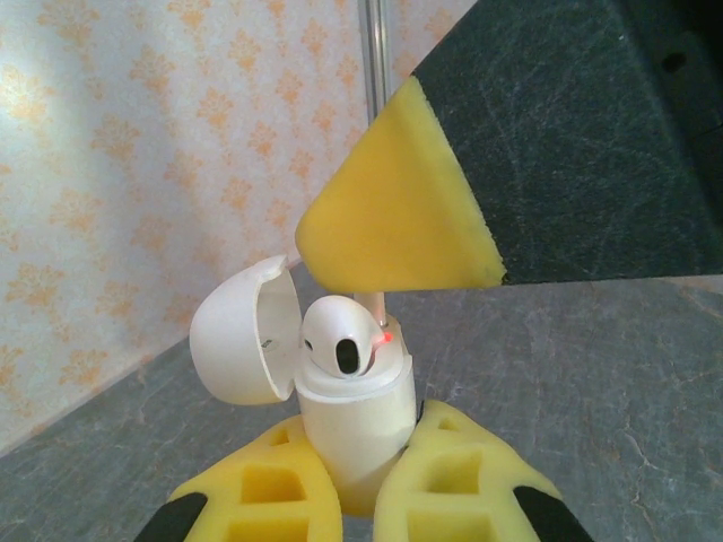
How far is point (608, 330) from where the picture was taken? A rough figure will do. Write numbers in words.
fifty-seven centimetres

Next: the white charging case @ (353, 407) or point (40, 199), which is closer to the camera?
the white charging case @ (353, 407)

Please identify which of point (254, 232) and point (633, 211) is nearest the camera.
point (633, 211)

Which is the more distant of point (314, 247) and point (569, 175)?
point (314, 247)

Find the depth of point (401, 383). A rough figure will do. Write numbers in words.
seven centimetres

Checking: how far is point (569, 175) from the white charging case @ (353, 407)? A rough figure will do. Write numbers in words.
five centimetres

